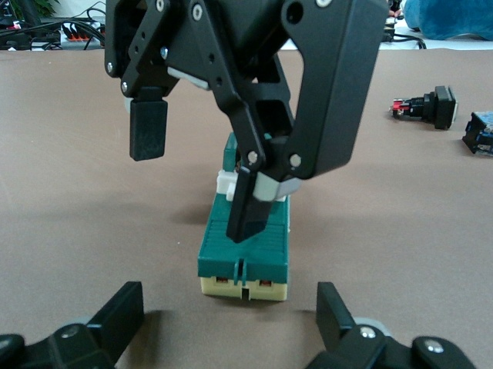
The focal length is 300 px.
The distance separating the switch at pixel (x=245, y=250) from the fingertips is 0.037 m.
